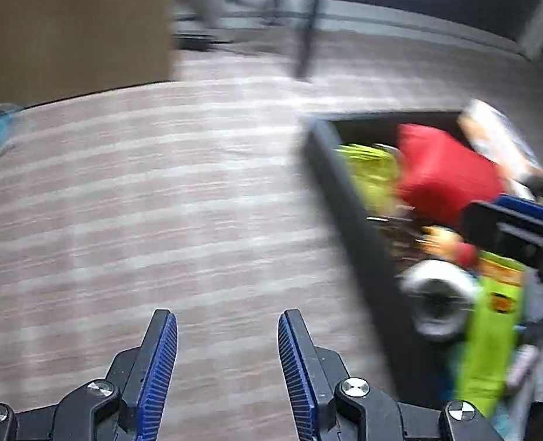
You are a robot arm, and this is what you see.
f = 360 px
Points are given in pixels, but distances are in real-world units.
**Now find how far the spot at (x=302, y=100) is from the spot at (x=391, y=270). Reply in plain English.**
Estimated: 232 millimetres.

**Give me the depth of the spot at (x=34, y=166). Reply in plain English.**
The camera is 284 millimetres from the spot at (x=34, y=166).

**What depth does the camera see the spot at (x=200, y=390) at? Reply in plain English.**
Close to 232 millimetres.

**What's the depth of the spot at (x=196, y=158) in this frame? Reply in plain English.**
Its depth is about 326 millimetres.

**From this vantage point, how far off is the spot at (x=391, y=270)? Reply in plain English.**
The depth is 254 millimetres.

